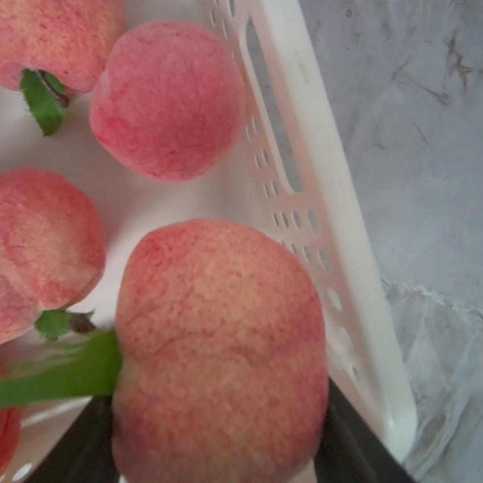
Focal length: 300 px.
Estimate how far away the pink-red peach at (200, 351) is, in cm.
7.1
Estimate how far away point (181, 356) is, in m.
0.064
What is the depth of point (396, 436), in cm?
10.2
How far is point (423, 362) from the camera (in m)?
0.189
